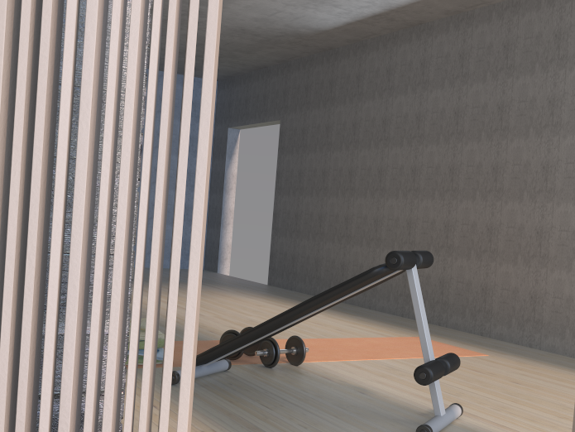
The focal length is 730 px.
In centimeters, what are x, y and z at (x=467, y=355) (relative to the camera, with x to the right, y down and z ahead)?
(124, 96, 507)

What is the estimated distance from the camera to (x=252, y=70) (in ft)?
32.2

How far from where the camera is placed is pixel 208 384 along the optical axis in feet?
11.7

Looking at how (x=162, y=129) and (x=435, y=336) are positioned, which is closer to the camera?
(x=162, y=129)

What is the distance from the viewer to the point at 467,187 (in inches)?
251

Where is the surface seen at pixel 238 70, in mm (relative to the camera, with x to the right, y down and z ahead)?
(-657, -1940, 9892)

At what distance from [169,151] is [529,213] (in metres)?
5.14

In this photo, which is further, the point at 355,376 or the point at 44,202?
the point at 355,376

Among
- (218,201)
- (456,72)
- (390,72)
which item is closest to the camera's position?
(456,72)

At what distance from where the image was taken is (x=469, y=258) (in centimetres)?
629

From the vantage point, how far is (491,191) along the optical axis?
20.1 feet

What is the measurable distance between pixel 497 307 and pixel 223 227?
5155mm

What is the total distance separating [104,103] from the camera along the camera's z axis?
152 cm

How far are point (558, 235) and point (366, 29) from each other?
9.71 feet

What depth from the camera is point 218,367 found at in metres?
3.80

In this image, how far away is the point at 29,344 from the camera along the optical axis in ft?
3.14

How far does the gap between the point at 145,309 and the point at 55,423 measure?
15.3ft

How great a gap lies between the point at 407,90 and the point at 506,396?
3913 mm

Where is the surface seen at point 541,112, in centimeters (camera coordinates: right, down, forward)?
(195, -79, 577)

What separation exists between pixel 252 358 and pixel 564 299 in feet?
8.29

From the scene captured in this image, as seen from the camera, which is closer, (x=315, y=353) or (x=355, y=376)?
(x=355, y=376)

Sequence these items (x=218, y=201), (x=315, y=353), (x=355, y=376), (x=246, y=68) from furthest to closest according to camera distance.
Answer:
(x=218, y=201), (x=246, y=68), (x=315, y=353), (x=355, y=376)

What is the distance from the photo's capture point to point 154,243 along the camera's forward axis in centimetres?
105
